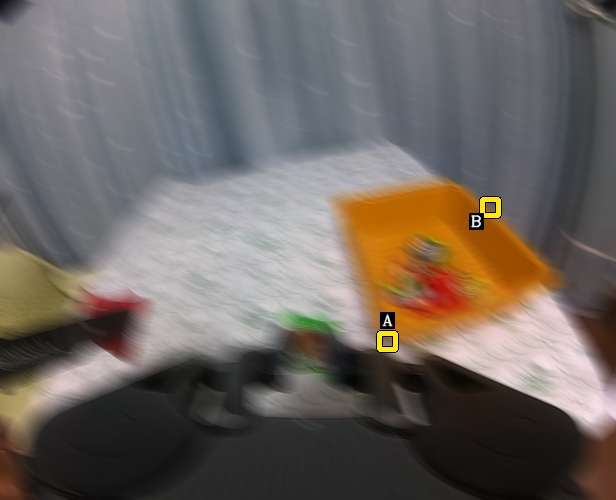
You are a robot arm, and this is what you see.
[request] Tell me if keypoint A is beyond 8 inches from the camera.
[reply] yes
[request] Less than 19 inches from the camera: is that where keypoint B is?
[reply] no
